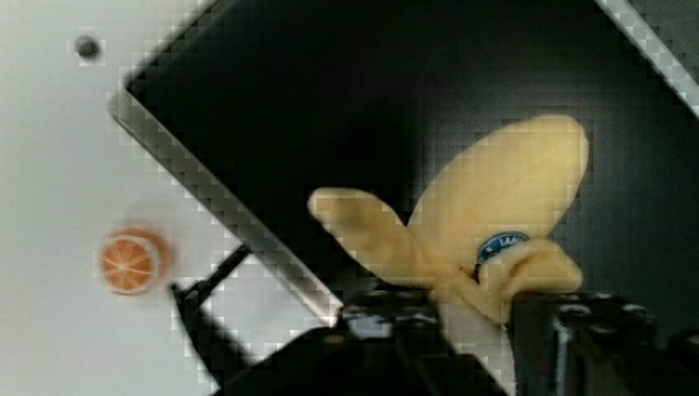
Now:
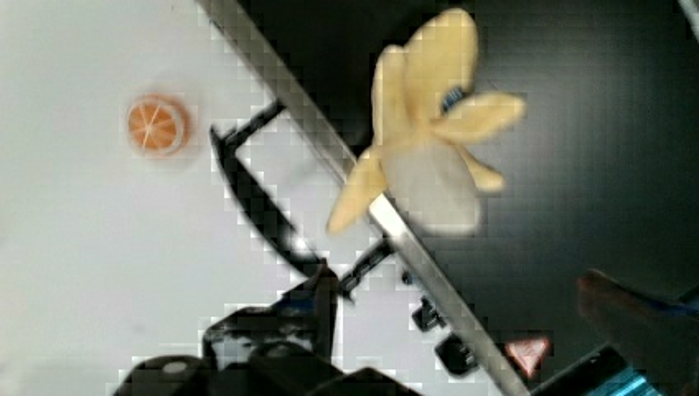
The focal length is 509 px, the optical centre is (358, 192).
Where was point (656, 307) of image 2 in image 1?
on the gripper
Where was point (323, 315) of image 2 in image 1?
on the gripper
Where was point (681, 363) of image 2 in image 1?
on the gripper
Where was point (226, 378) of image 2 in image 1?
on the gripper
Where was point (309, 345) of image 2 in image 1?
on the gripper
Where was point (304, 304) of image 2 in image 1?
on the gripper
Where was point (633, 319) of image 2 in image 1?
on the gripper
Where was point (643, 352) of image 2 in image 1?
on the gripper
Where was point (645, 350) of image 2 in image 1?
on the gripper
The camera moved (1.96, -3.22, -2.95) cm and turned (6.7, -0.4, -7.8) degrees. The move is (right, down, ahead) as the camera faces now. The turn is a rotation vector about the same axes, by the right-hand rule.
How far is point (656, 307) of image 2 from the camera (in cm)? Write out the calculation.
In image 1: it moves with the camera, so can't triangulate
Estimated depth: about 13.0 cm
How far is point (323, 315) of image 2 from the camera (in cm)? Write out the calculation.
In image 1: it moves with the camera, so can't triangulate
Estimated depth: about 12.4 cm
